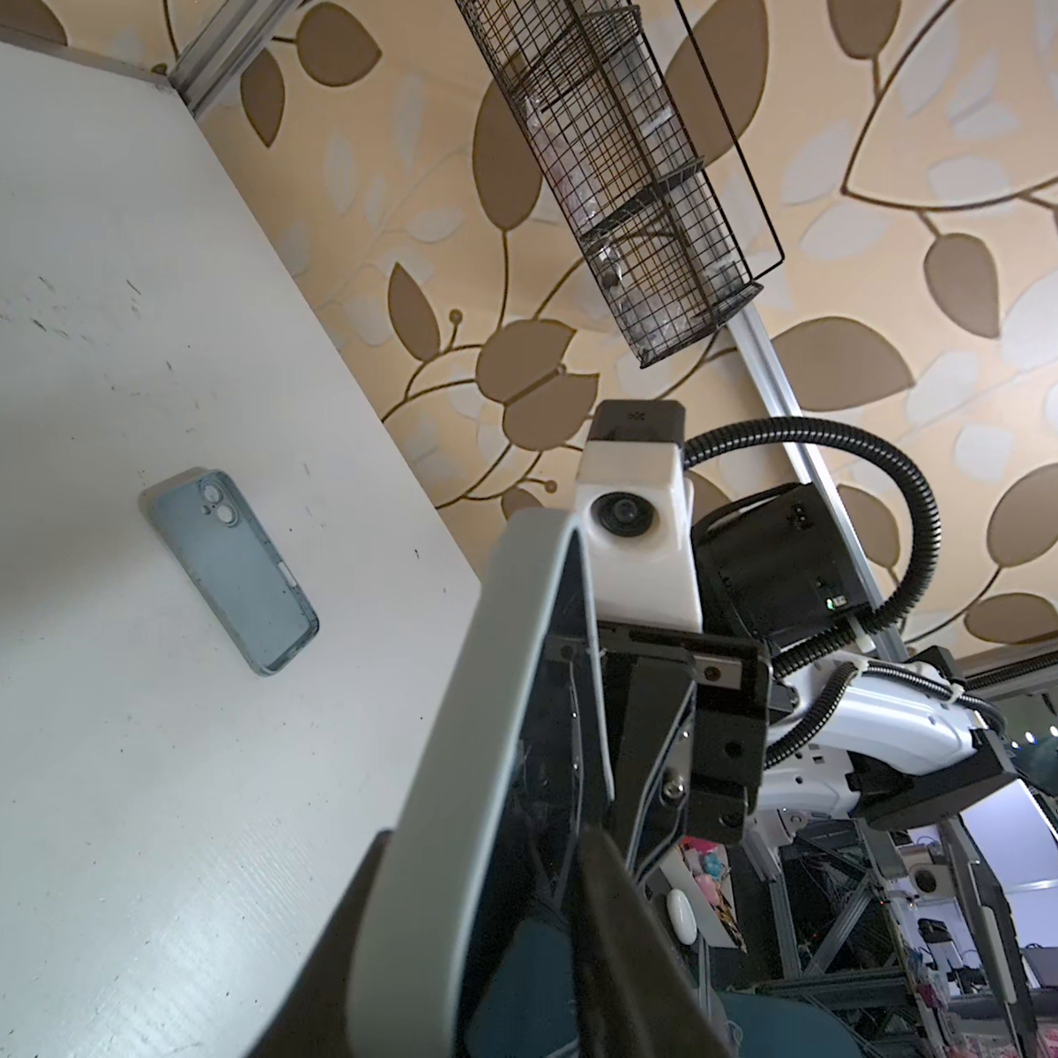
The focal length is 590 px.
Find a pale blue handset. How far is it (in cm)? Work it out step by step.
Position in the image: (211, 531)
Edges: (176, 478), (297, 653)
Size in pixels = √((297 − 176)² + (653 − 478)²) = 213 px
Physical size ≈ 15.5 cm
Depth = focal length × physical size / size in pixels = 590 × 15.5 / 213 = 42.9 cm
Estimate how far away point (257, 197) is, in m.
0.725
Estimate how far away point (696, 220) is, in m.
0.559
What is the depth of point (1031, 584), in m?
0.655
